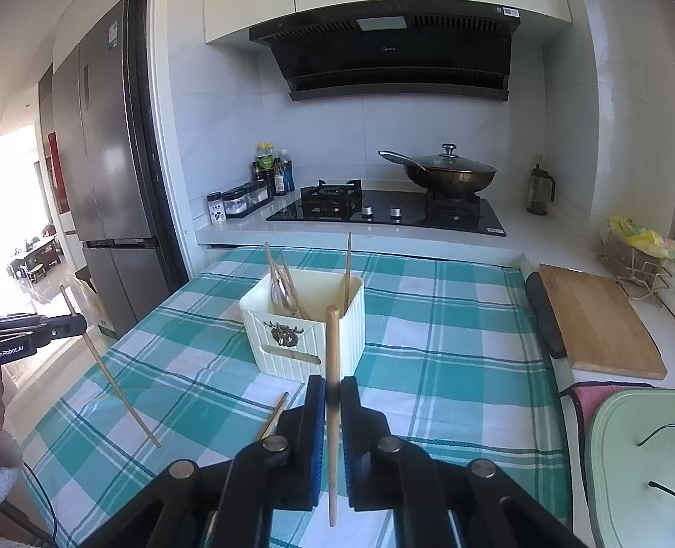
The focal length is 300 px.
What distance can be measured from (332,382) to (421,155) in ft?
4.130

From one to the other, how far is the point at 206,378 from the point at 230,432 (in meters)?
0.125

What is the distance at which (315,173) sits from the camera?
1.371 metres

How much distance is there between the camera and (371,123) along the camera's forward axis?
3.902ft

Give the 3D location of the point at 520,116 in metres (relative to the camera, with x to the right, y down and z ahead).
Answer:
(0.746, -0.665, 0.954)

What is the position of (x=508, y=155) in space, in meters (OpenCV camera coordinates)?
(0.710, -0.509, 1.049)

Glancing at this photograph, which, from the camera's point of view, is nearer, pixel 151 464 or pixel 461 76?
pixel 151 464

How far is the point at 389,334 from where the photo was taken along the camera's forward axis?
527 millimetres

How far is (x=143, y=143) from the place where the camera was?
2.605 ft

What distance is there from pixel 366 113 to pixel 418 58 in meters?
0.359

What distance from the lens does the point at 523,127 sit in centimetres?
97.0

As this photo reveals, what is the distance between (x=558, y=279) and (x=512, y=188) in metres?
0.764

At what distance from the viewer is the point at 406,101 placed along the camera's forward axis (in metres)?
1.099

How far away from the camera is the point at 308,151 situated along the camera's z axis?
1331 mm

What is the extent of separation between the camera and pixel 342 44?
0.886 meters

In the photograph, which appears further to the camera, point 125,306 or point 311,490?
point 125,306

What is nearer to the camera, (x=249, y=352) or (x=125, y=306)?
(x=249, y=352)

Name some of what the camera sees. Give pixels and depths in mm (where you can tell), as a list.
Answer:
- fridge [108, 160]: 908 mm
- cutting board [596, 317]
- green lid [656, 480]
